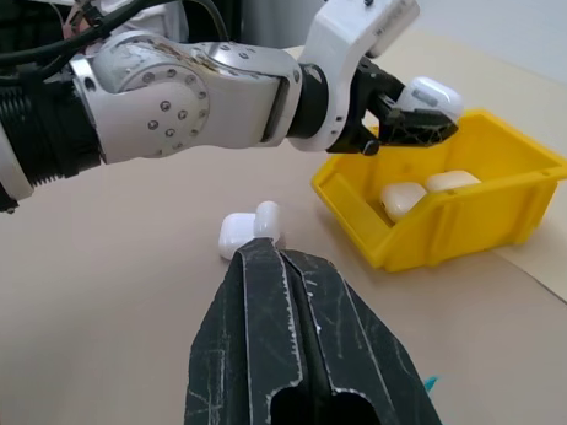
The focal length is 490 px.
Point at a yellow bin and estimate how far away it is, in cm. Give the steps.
Position in the image: (495, 213)
Opposite edges: (343, 228), (559, 156)
Apparent span = sqrt((559 - 343)^2 + (228 - 156)^2) = 228 px
Real span: about 17.1 cm
Depth = focal length * real span / apparent span = 490 * 17.1 / 228 = 36.8 cm
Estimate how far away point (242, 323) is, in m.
0.067
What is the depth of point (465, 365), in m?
0.311
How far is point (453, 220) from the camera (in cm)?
35.3
